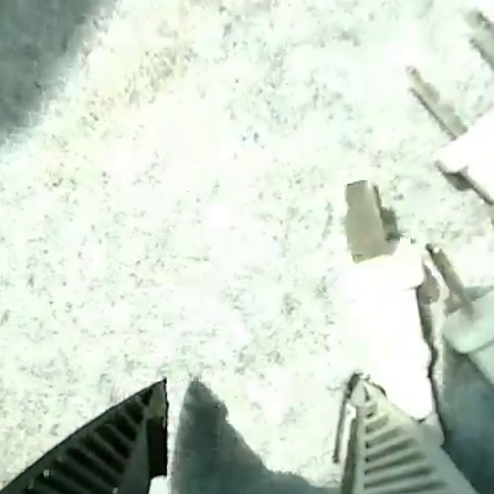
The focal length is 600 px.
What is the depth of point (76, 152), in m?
0.117
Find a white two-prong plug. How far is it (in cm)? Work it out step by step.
Pixel: (386, 277)
Endpoints: (375, 188), (399, 408)
Size in the image = √((399 - 375)² + (408 - 188)²) = 221 px
True size ≈ 4.1 cm
Depth = focal length × true size / size in the image = 600 × 4.1 / 221 = 11.1 cm
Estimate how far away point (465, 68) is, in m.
0.099
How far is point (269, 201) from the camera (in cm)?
11.0
